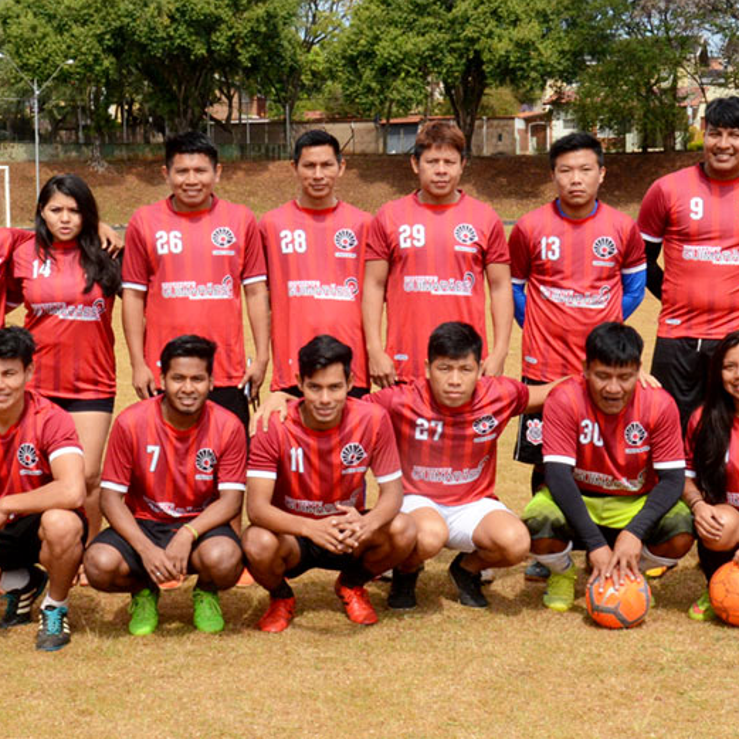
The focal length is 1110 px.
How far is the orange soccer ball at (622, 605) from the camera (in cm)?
456.6
